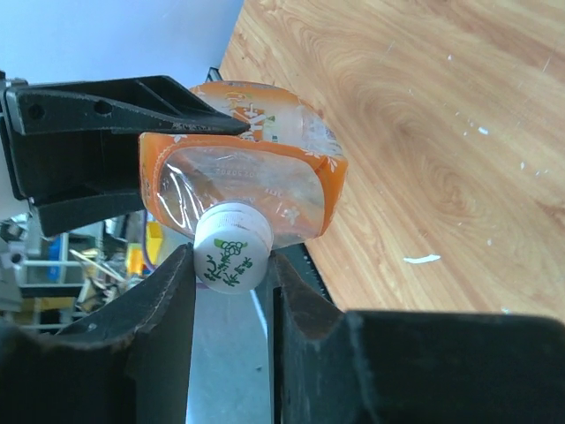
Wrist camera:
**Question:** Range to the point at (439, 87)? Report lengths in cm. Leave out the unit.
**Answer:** 31.5

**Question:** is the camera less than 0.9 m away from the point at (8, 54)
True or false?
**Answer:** true

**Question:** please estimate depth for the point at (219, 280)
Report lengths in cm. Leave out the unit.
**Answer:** 10.6

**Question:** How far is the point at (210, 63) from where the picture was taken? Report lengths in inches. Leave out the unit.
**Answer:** 29.2

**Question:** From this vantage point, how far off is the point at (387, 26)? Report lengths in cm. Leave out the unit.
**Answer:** 36.6

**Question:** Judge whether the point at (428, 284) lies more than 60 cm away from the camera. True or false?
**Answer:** false

